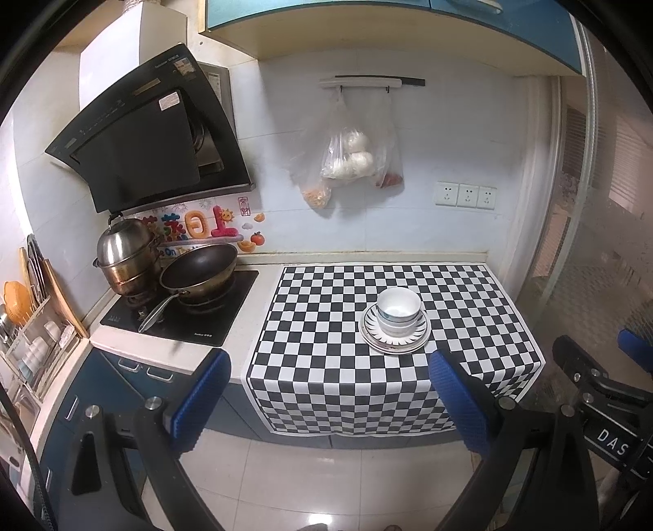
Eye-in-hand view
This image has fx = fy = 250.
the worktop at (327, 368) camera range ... 24 inches.
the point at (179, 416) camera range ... 3 inches.
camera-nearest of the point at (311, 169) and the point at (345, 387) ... The point at (345, 387).
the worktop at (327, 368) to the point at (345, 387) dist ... 3 inches.
